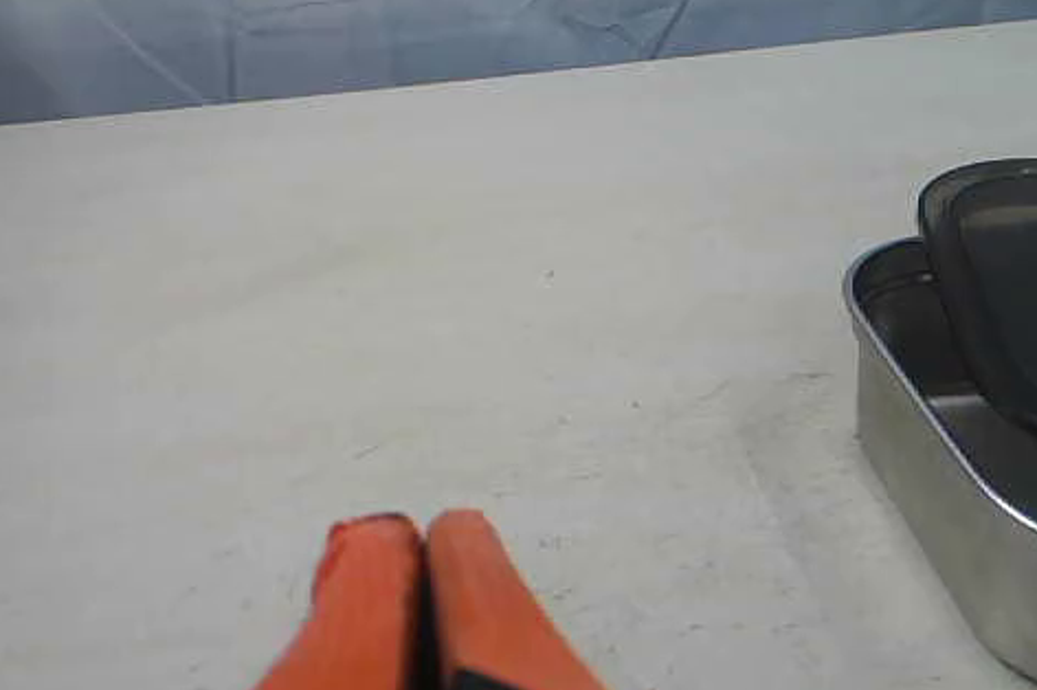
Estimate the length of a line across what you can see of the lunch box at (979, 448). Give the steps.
True span ≈ 15.1 cm
Endpoints: (979, 163), (979, 640)
Span in pixels = 640 − 163 = 477 px
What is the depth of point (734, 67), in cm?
64.1
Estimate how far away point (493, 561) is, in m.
0.103
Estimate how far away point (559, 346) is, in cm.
43.2
